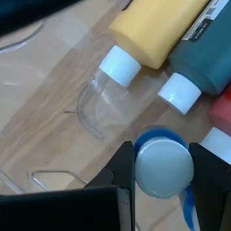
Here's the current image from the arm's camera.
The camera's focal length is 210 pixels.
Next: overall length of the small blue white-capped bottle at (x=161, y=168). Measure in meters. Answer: 0.036
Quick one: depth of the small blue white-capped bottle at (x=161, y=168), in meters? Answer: 0.091
